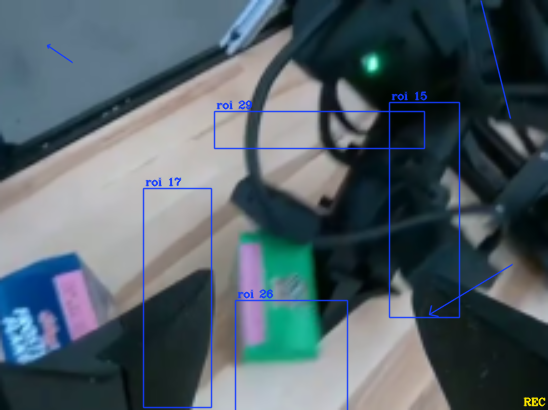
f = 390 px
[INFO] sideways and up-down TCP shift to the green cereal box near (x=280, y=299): 0 in left; 2 in down
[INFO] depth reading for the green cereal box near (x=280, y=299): 8 in
